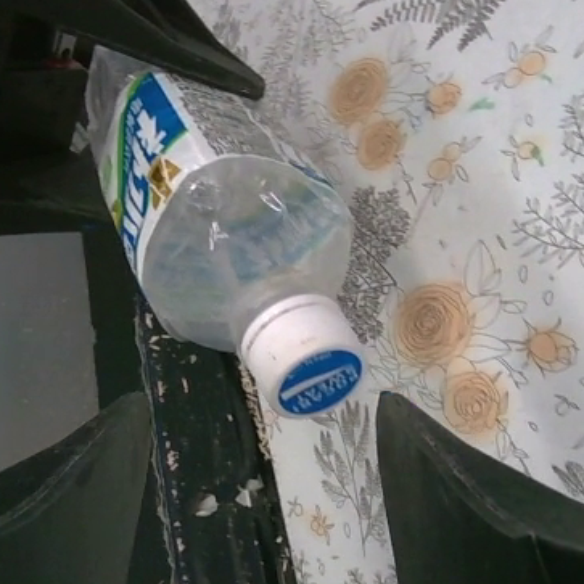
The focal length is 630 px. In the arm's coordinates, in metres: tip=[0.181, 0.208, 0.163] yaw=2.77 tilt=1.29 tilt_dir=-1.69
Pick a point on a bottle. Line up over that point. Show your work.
Bottle: pixel (234, 230)
Where the gripper would land: (501, 463)
Gap right in the image ≈ -0.017 m
Gap up in the image ≈ 0.055 m
Image right, in the arm's axes = (cos(yaw), sin(yaw)) = (cos(2.77), sin(2.77)) = (-0.932, 0.363)
Image up, in the arm's axes = (-sin(yaw), cos(yaw)) = (-0.363, -0.932)
Move = gap right × image right + gap up × image up = -0.017 × (-0.932, 0.363) + 0.055 × (-0.363, -0.932) = (-0.004, -0.057) m
New position = tip + move = (0.181, 0.208) + (-0.004, -0.057) = (0.177, 0.151) m
Length of the move = √((-0.004)² + (-0.057)²) = 0.057 m
Already lined up (within 0.02 m)? 0.057 ≥ 0.02, so no
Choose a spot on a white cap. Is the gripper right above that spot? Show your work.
White cap: pixel (298, 349)
Where the gripper would land: (501, 463)
Gap right in the image ≈ 0.004 m
Gap up in the image ≈ 0.015 m
Image right, in the arm's axes = (cos(yaw), sin(yaw)) = (cos(2.77), sin(2.77)) = (-0.932, 0.363)
Image up, in the arm's axes = (-sin(yaw), cos(yaw)) = (-0.363, -0.932)
Move = gap right × image right + gap up × image up = 0.004 × (-0.932, 0.363) + 0.015 × (-0.363, -0.932) = (-0.009, -0.013) m
New position = tip + move = (0.181, 0.208) + (-0.009, -0.013) = (0.172, 0.195) m
Length of the move = √((-0.009)² + (-0.013)²) = 0.016 m
Lined up (within 0.02 m)? 0.016 < 0.02, so yes
